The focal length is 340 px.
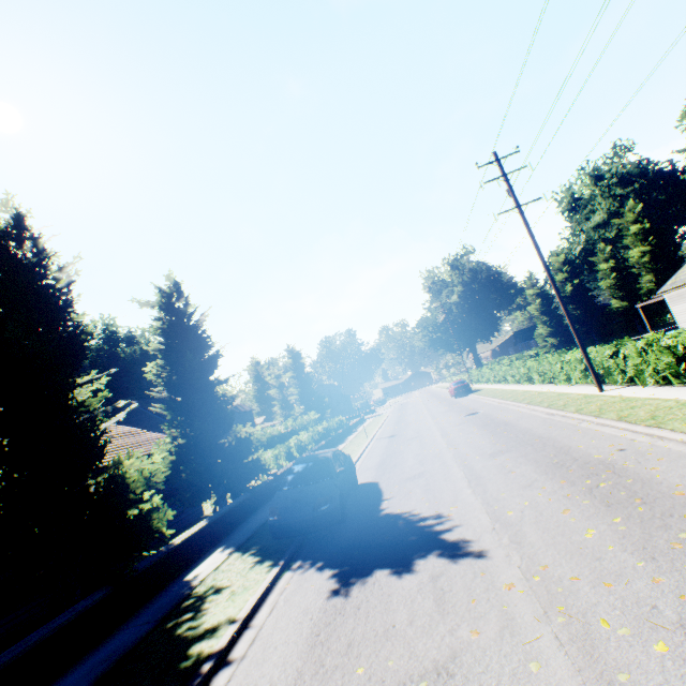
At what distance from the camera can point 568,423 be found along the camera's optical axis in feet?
37.8

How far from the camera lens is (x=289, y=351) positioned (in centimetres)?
6138

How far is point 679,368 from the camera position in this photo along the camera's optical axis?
1103 centimetres

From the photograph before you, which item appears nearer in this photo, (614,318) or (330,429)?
(330,429)

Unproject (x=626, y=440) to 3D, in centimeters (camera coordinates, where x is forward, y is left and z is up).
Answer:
(835, -690, -236)

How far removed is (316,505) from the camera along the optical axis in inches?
336

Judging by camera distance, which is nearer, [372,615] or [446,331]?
[372,615]

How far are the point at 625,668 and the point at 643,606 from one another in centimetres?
86

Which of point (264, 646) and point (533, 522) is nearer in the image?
point (264, 646)

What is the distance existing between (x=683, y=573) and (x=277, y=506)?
7639 millimetres

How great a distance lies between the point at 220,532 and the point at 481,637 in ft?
31.2

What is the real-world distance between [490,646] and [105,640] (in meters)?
7.11

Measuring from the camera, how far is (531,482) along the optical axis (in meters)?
7.61

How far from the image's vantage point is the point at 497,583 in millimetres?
4617

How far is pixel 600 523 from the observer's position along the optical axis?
522 cm

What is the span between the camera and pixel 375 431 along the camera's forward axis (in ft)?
90.7

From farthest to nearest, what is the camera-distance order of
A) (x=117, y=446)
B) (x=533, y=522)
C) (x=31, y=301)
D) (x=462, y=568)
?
(x=117, y=446) > (x=31, y=301) > (x=533, y=522) > (x=462, y=568)

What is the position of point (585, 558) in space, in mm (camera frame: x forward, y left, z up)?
(4539, -3213, -2858)

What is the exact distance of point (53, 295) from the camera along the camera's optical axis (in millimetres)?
8367

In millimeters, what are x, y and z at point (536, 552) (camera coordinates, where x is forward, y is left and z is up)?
(5023, -2834, -3069)

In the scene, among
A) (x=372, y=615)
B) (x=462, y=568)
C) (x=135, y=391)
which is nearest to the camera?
(x=372, y=615)

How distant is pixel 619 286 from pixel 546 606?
5354 cm

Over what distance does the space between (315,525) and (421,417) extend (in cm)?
2074
